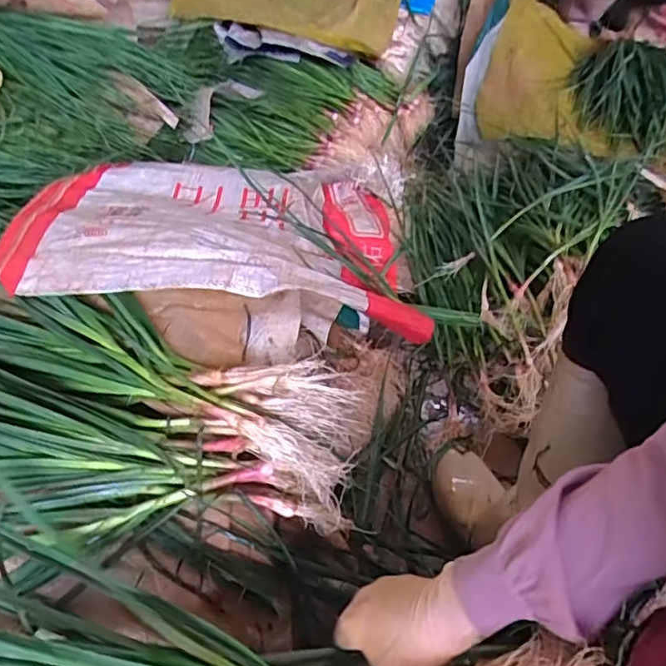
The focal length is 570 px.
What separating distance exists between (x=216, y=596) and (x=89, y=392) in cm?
25.3

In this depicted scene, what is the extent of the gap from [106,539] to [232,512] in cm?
11.8

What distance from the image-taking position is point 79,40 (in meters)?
1.178

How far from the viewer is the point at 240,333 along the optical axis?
65.3cm

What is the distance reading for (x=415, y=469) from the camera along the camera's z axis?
80.9 cm

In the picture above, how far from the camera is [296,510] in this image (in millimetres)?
583

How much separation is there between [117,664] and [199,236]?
0.498 metres

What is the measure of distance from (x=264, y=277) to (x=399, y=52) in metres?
0.958

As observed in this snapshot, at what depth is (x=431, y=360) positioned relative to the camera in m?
0.927

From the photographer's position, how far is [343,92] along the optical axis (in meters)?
1.302

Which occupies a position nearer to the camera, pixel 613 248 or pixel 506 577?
pixel 506 577

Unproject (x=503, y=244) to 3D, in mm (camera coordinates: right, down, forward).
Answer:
(284, -148, 960)

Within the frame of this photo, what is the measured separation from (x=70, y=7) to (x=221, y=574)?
3.942 feet

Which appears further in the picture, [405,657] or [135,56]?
[135,56]

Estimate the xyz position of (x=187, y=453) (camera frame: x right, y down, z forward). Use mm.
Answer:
(-144, 119, 564)

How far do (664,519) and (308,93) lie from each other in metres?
1.201

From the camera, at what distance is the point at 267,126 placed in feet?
4.051

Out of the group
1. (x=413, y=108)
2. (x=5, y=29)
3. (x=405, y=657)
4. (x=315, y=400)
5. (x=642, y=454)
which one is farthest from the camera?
(x=413, y=108)

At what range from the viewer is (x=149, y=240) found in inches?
28.49

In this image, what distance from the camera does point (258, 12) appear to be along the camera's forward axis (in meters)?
1.356

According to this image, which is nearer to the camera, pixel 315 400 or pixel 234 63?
pixel 315 400

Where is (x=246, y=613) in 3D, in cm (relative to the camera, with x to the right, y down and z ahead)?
(-8.4, 27.5, 55.2)

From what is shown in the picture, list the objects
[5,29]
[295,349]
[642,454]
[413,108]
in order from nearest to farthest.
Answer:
[642,454], [295,349], [5,29], [413,108]
